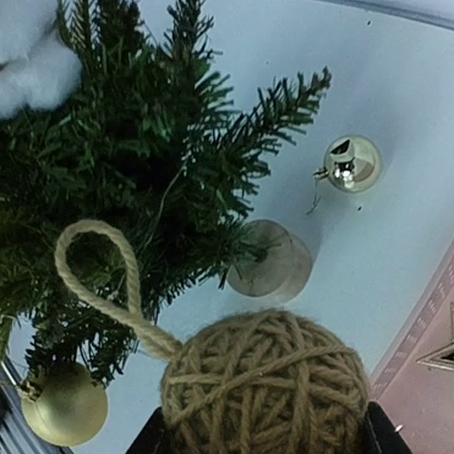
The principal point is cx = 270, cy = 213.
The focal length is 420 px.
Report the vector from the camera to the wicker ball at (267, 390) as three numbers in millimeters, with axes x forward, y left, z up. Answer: (75, 1, -34)
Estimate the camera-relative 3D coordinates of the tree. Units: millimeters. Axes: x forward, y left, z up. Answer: (142, 42, 21)
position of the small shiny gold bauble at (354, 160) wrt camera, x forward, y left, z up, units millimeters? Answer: (388, -78, 50)
